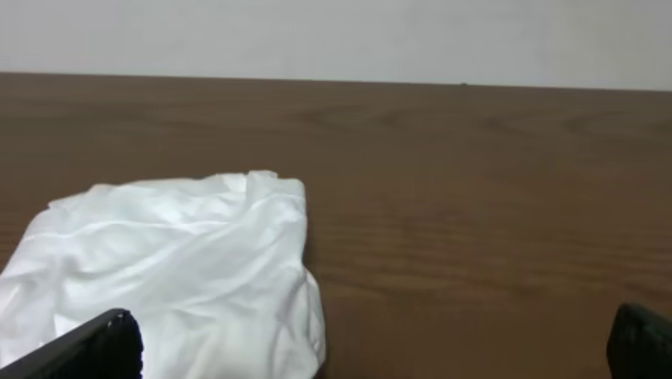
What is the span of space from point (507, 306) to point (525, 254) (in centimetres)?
5.5

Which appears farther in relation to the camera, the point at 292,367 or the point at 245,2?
the point at 245,2

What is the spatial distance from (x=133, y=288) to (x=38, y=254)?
0.236ft

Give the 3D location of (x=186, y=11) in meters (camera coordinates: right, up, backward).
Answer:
(-0.173, 0.207, -0.571)

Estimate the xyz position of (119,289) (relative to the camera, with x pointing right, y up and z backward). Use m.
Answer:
(-0.109, -0.050, -0.259)

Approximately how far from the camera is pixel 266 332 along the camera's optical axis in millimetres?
227

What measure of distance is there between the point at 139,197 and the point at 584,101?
0.506 m

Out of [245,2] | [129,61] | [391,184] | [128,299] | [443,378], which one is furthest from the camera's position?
[129,61]

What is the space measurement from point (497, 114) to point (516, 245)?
222 mm

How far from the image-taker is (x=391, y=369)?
0.923ft

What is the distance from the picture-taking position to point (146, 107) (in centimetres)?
54.4

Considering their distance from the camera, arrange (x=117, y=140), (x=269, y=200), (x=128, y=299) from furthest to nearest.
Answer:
(x=117, y=140) > (x=269, y=200) > (x=128, y=299)

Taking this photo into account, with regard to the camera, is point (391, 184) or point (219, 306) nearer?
point (219, 306)

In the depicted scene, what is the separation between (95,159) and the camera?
456mm

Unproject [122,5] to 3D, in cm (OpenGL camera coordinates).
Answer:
(-24.6, 21.3, -57.0)

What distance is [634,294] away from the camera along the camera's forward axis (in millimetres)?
326

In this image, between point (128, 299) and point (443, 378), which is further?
point (443, 378)

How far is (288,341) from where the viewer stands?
0.228 m

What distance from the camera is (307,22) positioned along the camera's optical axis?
0.574 m

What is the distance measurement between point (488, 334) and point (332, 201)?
0.163 m

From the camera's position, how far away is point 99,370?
8.7 cm

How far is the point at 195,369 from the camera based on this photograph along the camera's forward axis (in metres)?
0.220

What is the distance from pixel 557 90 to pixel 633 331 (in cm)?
57.7
